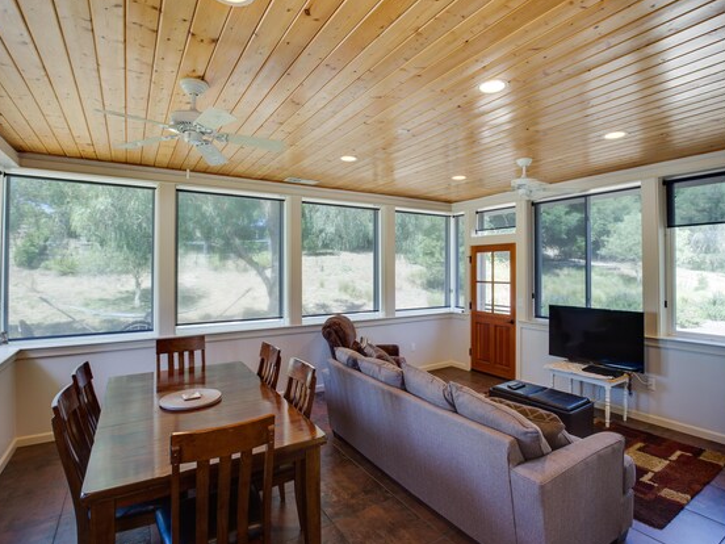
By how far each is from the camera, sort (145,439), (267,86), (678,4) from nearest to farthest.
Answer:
(678,4), (145,439), (267,86)

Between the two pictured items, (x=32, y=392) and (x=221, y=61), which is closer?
(x=221, y=61)

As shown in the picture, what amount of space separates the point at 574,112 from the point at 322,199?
343 centimetres

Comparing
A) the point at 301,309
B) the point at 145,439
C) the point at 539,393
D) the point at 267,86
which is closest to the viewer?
the point at 145,439

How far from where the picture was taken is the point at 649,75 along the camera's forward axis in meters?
2.18

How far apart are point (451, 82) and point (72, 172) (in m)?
3.77

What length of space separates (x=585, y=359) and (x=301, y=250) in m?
3.63

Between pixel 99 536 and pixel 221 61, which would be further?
pixel 221 61

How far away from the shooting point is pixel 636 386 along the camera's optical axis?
415cm

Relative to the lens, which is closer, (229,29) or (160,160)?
(229,29)

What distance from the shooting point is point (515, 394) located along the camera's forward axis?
3.62 meters

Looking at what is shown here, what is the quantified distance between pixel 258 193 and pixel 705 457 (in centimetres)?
525

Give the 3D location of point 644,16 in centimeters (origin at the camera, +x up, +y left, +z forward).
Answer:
(110, -122, 169)

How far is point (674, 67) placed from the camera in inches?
81.8

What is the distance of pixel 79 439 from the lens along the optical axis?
2.22 meters

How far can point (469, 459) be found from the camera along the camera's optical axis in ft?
7.06

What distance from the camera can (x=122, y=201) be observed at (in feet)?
14.7

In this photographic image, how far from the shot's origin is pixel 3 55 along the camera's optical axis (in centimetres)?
216

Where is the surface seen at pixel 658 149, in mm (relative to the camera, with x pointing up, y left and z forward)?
(1112, -2685, 3528)

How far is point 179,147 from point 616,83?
3410 mm

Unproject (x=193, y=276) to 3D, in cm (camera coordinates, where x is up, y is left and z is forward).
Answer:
(-5, 195, 485)

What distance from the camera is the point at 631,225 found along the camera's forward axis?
4.33m

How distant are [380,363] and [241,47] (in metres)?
2.22
